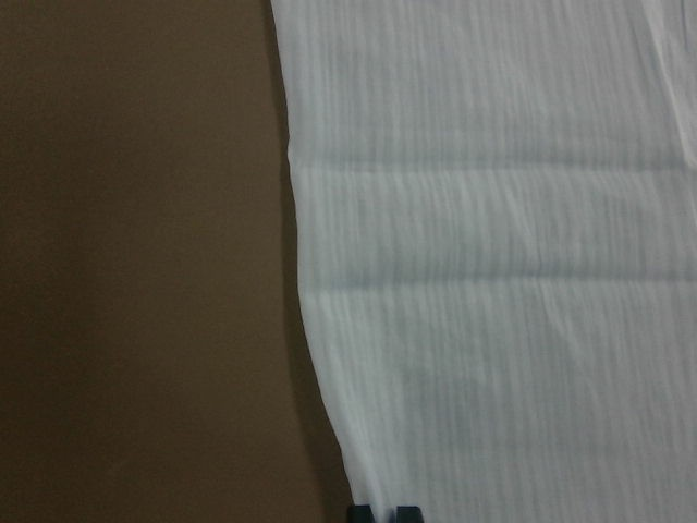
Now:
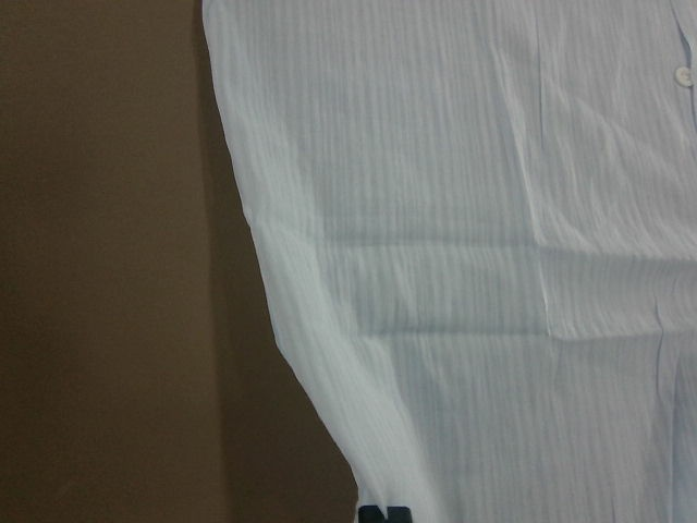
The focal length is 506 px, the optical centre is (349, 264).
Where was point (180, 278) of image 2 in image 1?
[240, 210]
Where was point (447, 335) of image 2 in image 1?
[575, 280]
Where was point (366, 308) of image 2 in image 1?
[472, 247]
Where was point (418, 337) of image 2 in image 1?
[539, 283]
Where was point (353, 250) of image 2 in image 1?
[453, 174]
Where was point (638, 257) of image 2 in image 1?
out of view
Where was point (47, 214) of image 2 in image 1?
[77, 132]
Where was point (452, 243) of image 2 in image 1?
[577, 165]
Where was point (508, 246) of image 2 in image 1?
[648, 169]
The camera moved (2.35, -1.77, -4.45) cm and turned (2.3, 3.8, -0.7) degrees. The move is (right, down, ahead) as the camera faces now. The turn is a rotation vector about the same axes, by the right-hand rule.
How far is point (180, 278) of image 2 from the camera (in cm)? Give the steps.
Same point in image 1: (240, 210)
Lens distortion: small
Without the rotation = (240, 210) rotated by (-2.3, -3.8, 0.7) degrees = (205, 228)
Shift in y = 228 - 278 = -50 px
Pixels from centre = 228 - 264 = -36 px
Depth = (focal length * move down - pixels from centre * move ahead) / shift = (506 * (-1.77) - (-36) * (-4.45)) / (-50) = (-895.62 - 160.2) / (-50) = -1055.82 / (-50) = 21.1 cm
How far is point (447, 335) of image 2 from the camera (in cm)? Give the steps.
Same point in image 1: (575, 280)
Lens distortion: small
Without the rotation = (575, 280) rotated by (-2.3, -3.8, 0.7) degrees = (536, 302)
Shift in x = 536 - 447 = 89 px
Pixels from centre = 536 - 349 = 187 px
Depth = (focal length * move right - pixels from centre * move ahead) / shift = (506 * 2.35 - 187 * (-4.45)) / 89 = (1189.1 - (-832.15)) / 89 = 2021.25 / 89 = 22.7 cm
